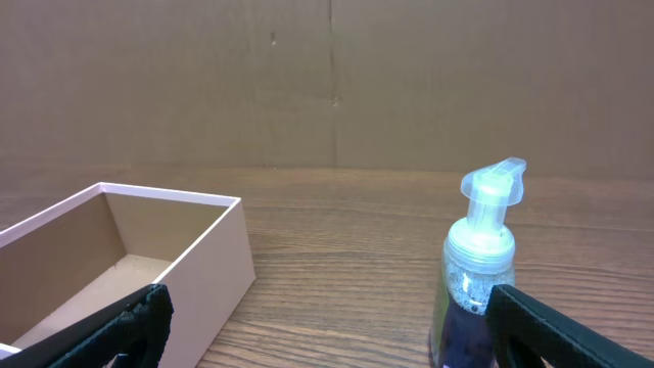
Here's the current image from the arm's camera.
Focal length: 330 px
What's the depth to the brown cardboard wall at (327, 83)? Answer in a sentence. The camera is 56.9 centimetres from the brown cardboard wall at (327, 83).
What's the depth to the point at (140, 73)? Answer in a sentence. The camera is 61.9 centimetres from the point at (140, 73).
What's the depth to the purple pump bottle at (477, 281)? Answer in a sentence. The camera is 20.1 centimetres from the purple pump bottle at (477, 281).
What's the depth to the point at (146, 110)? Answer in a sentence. The camera is 65.5 centimetres from the point at (146, 110).
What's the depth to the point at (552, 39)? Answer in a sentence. The camera is 48.1 centimetres from the point at (552, 39).
